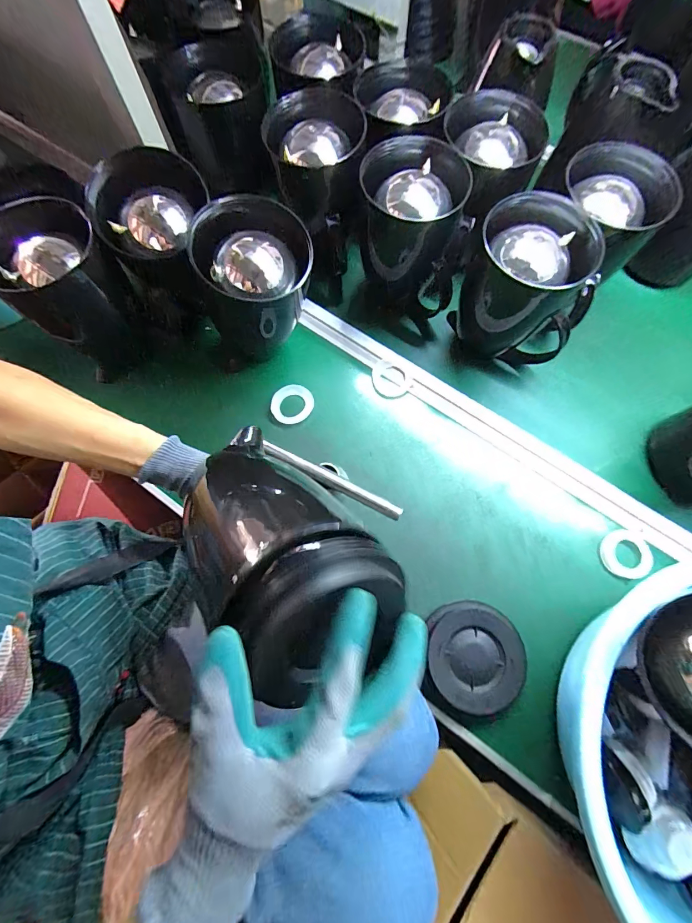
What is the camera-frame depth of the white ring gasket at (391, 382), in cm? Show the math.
Edge pixels: (370, 380), (413, 380)
Real size parallel to the image plane ≈ 6.3 cm
Size in the image = 413 - 370 = 43 px
Focal length ≈ 380 px
Distance = focal length * real size / size in the image = 380 * 6.3 / 43 = 55.7 cm
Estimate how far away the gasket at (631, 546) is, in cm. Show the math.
Edge pixels: (598, 554), (653, 554)
Real size parallel to the image plane ≈ 7.0 cm
Size in the image = 653 - 598 = 55 px
Distance = focal length * real size / size in the image = 380 * 7.0 / 55 = 48.4 cm
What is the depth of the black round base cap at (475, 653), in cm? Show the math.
Edge pixels: (475, 601), (475, 721)
Real size parallel to the image plane ≈ 14.1 cm
Size in the image = 721 - 601 = 120 px
Distance = focal length * real size / size in the image = 380 * 14.1 / 120 = 44.6 cm
